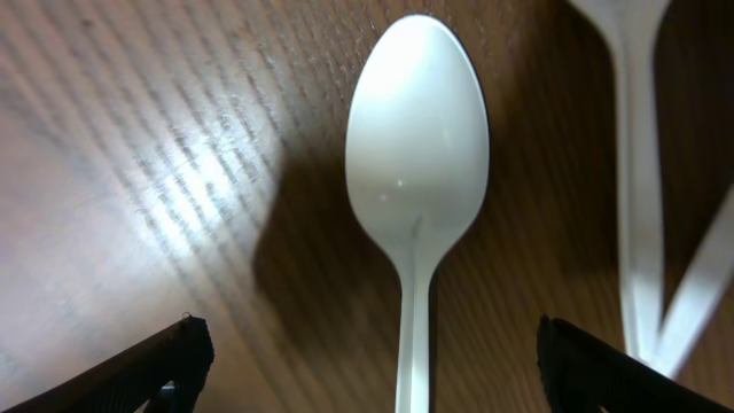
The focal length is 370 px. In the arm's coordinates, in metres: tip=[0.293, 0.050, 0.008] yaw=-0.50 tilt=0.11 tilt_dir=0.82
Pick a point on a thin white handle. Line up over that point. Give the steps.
Thin white handle: at (709, 273)
Spot straight below the gripper: (365, 294)
Error right in the image ≈ 0.102 m
Error up in the image ≈ 0.009 m
Image right, in the arm's axes = (cos(yaw), sin(yaw)) = (cos(-0.50), sin(-0.50)) = (0.878, -0.479)
Image up, in the arm's axes = (-sin(yaw), cos(yaw)) = (0.479, 0.878)
Move = error right × image right + error up × image up = 0.102 × (0.878, -0.479) + 0.009 × (0.479, 0.878) = (0.094, -0.041) m
Goal = tip + move = (0.293, 0.050) + (0.094, -0.041) = (0.387, 0.009) m
Length of the move = √(0.094² + (-0.041)²) = 0.103 m
Lined up before moving (within 0.02 m)? 0.103 ≥ 0.02, so no
